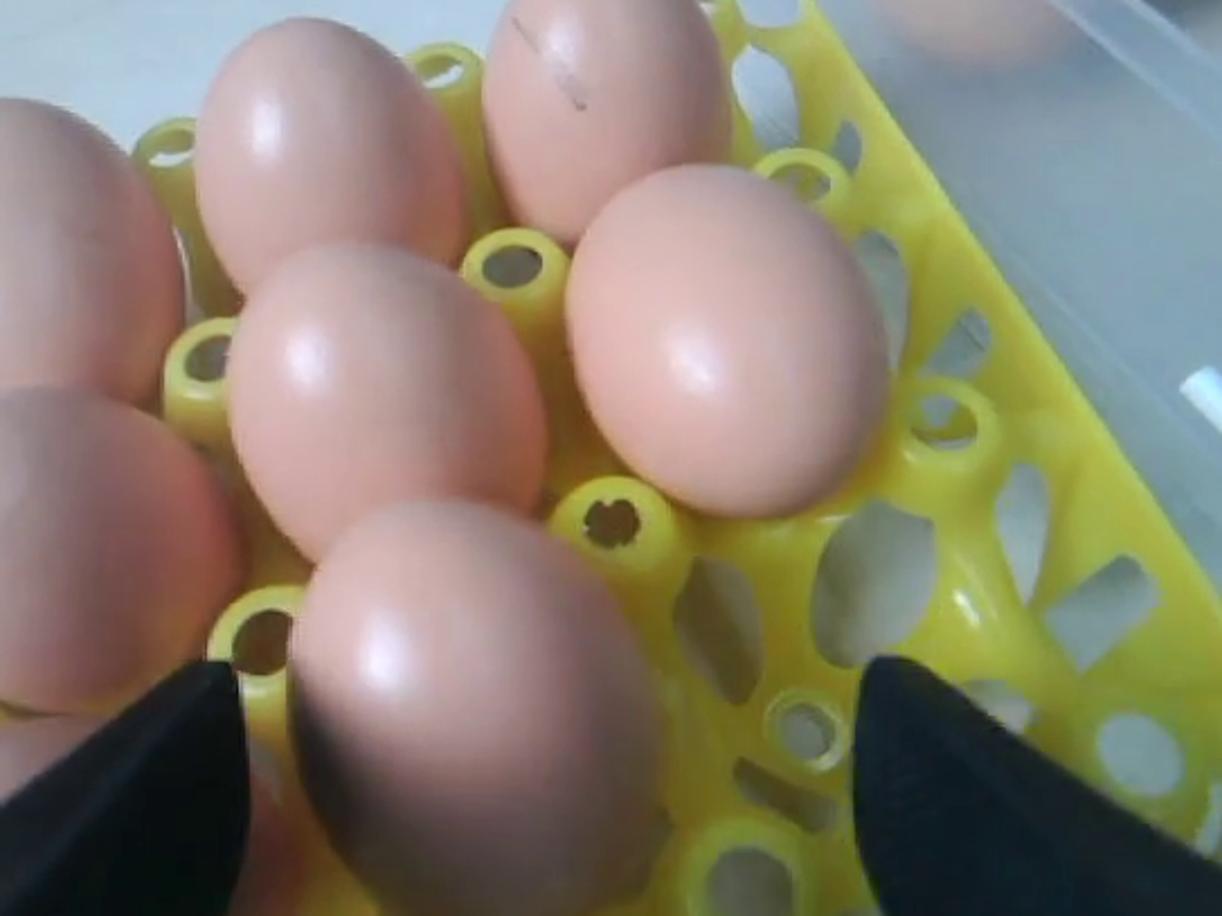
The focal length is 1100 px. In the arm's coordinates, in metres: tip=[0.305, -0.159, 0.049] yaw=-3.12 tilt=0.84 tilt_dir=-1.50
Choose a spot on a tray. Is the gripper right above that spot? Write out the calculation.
Tray: at (989, 570)
Where the gripper would land: (549, 744)
Error right in the image: about 0.060 m
Error up in the image: about 0.029 m
Image right, in the arm's axes = (cos(yaw), sin(yaw)) = (cos(-3.12), sin(-3.12)) = (-1.000, -0.022)
Image up, in the arm's axes = (-sin(yaw), cos(yaw)) = (0.022, -1.000)
Move = error right * image right + error up * image up = 0.060 * (-1.000, -0.022) + 0.029 * (0.022, -1.000) = (-0.059, -0.030) m
Target = tip + move = (0.305, -0.159) + (-0.059, -0.030) = (0.246, -0.189) m
Distance to move = sqrt((-0.059)^2 + (-0.030)^2) = 0.066 m
Lined up (within 0.02 m)? 0.066 >= 0.02, so no
